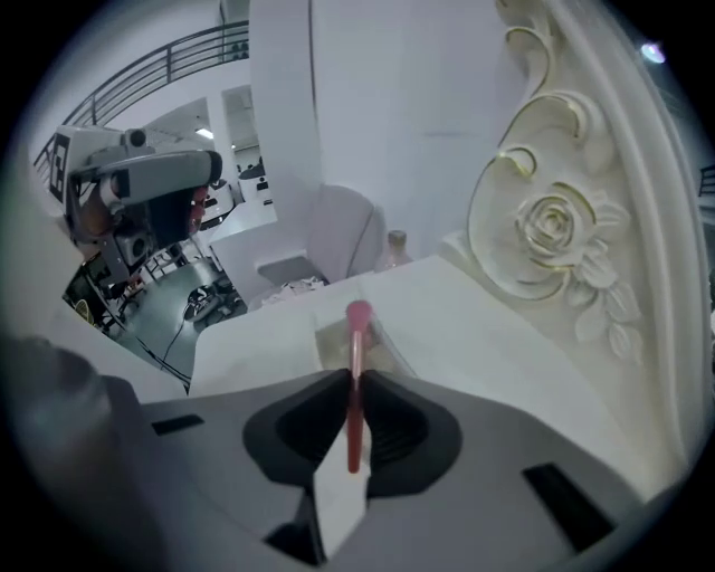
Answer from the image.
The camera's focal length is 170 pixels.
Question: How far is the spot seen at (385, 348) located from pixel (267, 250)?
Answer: approximately 80.3 centimeters

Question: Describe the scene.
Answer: A gripper holds a slim pink brush-like item above a white tabletop, with a shallow container just beyond it. An ornate cream frame with floral carving stands on the right, and a bottle and a pale chair are behind the table. On the left are another robot arm, a cluttered floor and a railing higher up.

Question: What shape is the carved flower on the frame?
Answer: It is a rounded rose with layered petals.

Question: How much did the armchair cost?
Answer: Can't tell from the photo.

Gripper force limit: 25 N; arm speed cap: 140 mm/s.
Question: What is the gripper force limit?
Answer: The gripper force limit is 25 N.

